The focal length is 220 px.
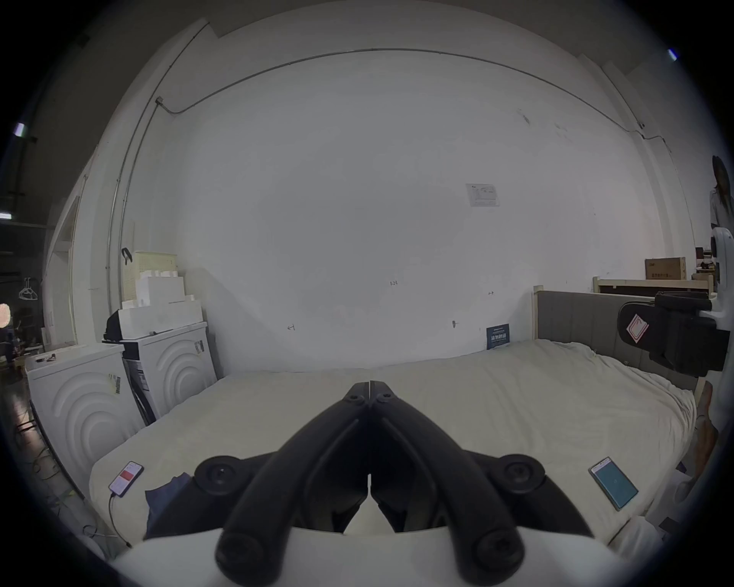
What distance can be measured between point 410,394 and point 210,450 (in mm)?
762

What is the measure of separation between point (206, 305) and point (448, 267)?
1652mm

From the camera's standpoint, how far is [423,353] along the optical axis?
1239mm

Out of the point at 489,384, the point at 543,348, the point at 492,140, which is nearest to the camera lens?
the point at 489,384

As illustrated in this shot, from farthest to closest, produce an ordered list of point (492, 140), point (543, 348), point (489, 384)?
point (492, 140) > point (543, 348) > point (489, 384)

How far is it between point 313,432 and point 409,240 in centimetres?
124.3

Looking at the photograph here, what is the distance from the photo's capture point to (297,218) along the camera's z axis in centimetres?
124.6

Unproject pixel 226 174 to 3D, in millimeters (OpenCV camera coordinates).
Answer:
(-1052, -901, 1250)

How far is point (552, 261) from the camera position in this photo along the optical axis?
1190 mm

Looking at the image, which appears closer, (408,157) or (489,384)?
(489,384)

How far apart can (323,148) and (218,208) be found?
86.2 cm

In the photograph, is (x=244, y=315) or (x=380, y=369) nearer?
(x=380, y=369)

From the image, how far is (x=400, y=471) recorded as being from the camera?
0.064m

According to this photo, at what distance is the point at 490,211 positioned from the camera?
1.198 metres

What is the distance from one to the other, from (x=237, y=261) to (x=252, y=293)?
24.8 centimetres

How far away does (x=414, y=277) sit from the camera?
123.1cm

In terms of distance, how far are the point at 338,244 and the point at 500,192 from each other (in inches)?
44.92

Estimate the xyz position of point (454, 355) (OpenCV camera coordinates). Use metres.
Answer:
(0.533, 0.375, 1.233)

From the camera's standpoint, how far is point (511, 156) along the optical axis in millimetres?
1166

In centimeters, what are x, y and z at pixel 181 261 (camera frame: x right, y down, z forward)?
(-146.0, -26.1, 128.7)

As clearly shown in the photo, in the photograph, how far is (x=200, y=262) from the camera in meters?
1.281

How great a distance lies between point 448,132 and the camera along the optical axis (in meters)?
1.180

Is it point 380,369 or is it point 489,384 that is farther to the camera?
point 380,369
